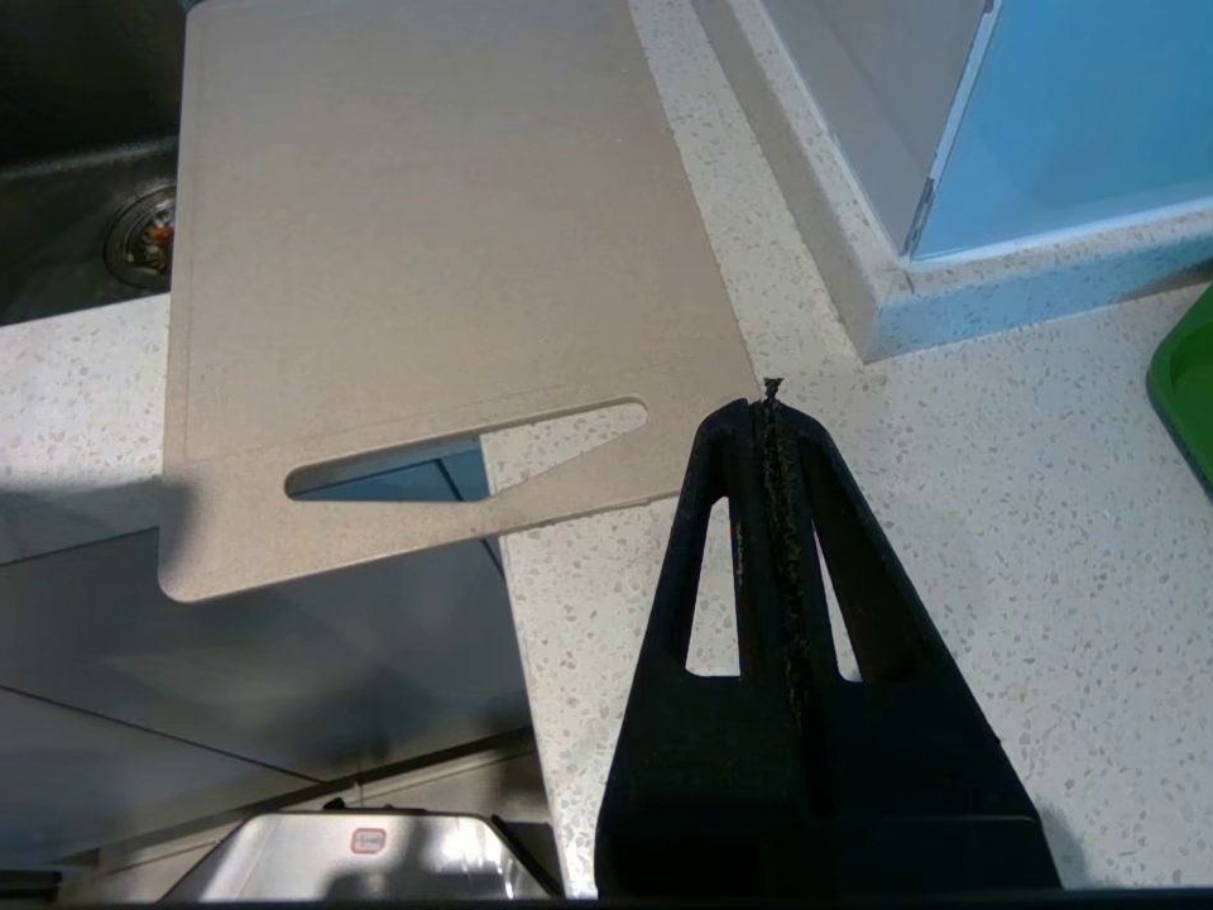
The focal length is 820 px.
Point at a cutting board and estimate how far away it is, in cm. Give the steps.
Location: (446, 269)
Edges: (172, 300), (728, 300)
Apparent size = 728 - 172 = 556 px
Real size ≈ 26.4 cm
Distance = focal length * real size / apparent size = 820 * 26.4 / 556 = 38.9 cm
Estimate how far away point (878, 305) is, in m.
0.335
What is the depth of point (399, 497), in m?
0.347
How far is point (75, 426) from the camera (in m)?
0.358
